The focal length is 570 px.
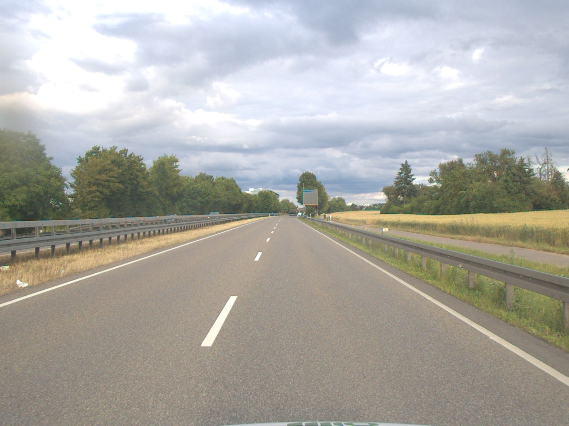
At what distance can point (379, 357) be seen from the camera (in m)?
5.99

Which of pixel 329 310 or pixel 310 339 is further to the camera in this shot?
pixel 329 310

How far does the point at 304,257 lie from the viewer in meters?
19.8

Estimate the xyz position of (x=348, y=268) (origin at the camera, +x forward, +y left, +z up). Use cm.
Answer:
(1585, -177, -146)

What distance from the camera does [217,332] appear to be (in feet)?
24.1

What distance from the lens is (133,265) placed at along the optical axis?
16573mm

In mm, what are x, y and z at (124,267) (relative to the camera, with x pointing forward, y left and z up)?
(15980, 4396, -1426)

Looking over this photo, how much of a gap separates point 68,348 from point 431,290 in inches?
279

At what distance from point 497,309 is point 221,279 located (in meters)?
6.52

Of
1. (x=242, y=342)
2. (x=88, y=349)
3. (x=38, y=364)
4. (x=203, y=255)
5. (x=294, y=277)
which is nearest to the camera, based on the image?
(x=38, y=364)

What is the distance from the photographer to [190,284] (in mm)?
12266

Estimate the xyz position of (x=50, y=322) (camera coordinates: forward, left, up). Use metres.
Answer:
(8.02, 3.22, -1.44)

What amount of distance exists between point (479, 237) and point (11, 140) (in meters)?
48.8

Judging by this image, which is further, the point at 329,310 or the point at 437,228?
the point at 437,228

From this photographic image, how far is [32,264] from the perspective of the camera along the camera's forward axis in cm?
1664

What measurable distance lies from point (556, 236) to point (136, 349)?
2421cm

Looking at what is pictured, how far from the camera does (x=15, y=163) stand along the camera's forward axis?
5779 cm

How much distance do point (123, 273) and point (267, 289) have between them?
4564 mm

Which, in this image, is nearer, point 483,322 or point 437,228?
point 483,322

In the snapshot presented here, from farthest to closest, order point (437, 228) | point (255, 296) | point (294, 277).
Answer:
point (437, 228)
point (294, 277)
point (255, 296)

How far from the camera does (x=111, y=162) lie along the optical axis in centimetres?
6832

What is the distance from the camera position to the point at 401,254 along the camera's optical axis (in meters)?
19.3

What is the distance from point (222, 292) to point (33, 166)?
54684 mm
